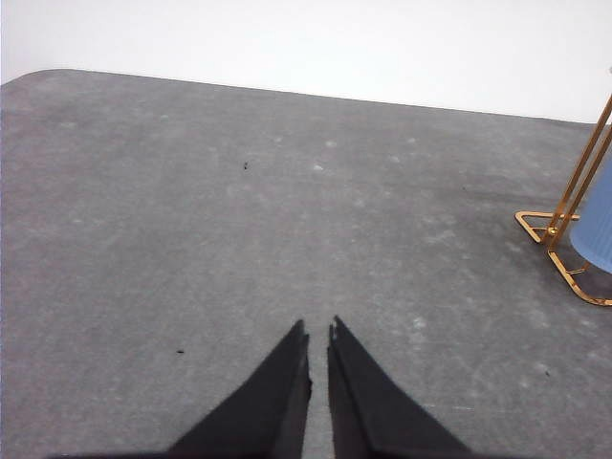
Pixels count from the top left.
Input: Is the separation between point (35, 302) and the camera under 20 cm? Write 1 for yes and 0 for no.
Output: 0
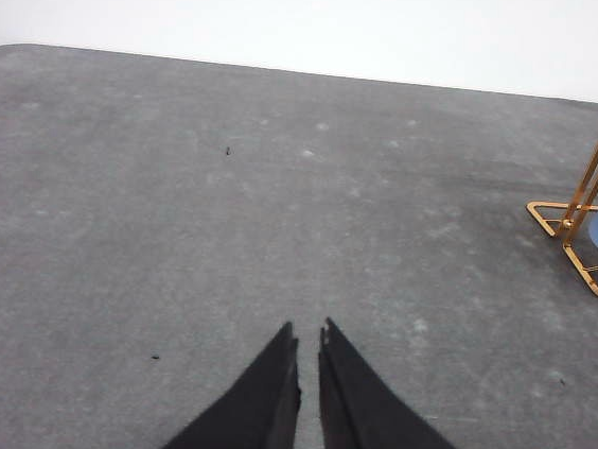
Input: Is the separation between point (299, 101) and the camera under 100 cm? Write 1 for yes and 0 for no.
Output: 1
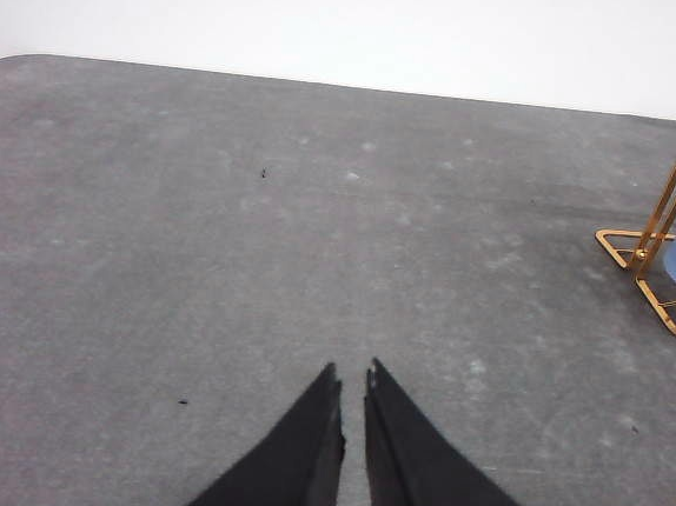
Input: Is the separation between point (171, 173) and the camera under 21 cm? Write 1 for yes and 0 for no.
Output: 0
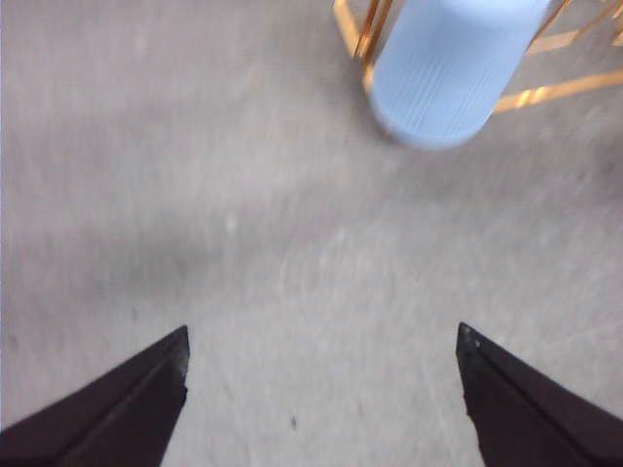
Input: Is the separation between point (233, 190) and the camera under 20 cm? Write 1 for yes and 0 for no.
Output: 0
